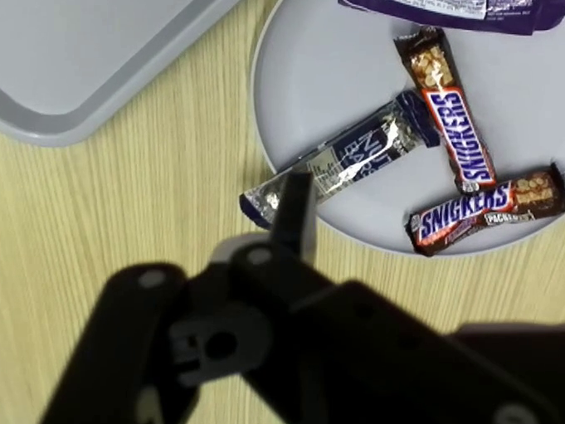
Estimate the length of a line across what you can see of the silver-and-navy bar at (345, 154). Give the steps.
Physical size ≈ 15.7 cm
Endpoints: (240, 206), (428, 114)
Size in the image = √((428 − 240)² + (206 − 114)²) = 209 px
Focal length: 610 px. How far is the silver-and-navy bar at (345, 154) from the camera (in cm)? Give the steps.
Distance from the camera = focal length × physical size ÷ size in the image = 610 × 15.7 ÷ 209 = 45.8 cm
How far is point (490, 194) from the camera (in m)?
0.446
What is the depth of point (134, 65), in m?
0.425
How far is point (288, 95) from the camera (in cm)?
43.5
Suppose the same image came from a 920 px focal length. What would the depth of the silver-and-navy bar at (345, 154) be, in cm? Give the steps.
Distance from the camera = focal length × physical size ÷ size in the image = 920 × 15.7 ÷ 209 = 69.1 cm
